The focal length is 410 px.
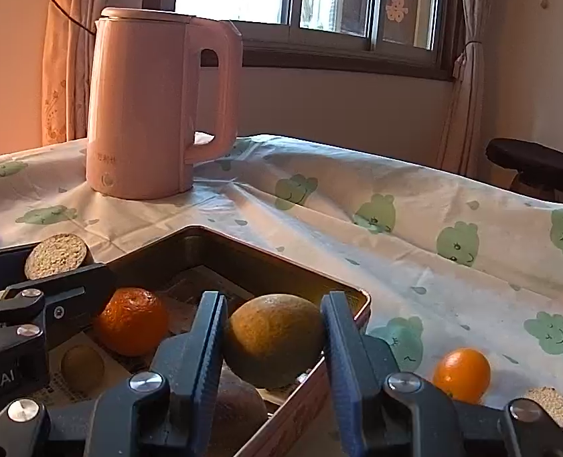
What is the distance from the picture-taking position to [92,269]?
15.6 cm

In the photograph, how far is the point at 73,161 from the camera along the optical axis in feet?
1.601

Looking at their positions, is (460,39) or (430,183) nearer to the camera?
(430,183)

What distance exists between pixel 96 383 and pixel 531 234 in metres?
0.397

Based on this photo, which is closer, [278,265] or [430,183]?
[278,265]

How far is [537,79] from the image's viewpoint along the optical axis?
6.566 ft

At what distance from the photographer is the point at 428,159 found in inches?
88.27

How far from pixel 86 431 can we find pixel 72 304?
0.085 meters

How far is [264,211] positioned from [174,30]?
0.716 feet

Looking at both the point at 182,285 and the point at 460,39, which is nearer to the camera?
the point at 182,285

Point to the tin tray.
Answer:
(350,290)

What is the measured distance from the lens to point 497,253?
1.198ft

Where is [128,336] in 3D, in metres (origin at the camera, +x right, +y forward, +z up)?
(-0.086, 0.217, -0.063)

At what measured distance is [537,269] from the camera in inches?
13.54

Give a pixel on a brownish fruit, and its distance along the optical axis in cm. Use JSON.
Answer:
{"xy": [274, 340], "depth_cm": 10.3}

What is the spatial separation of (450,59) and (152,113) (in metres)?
2.168

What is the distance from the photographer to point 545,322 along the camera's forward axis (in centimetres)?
29.8

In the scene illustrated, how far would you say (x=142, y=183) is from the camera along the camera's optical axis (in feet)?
1.472

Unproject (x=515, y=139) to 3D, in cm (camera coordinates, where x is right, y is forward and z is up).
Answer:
(134.2, 204.2, 48.4)

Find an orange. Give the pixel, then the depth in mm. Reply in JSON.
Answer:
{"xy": [463, 372], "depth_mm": 213}
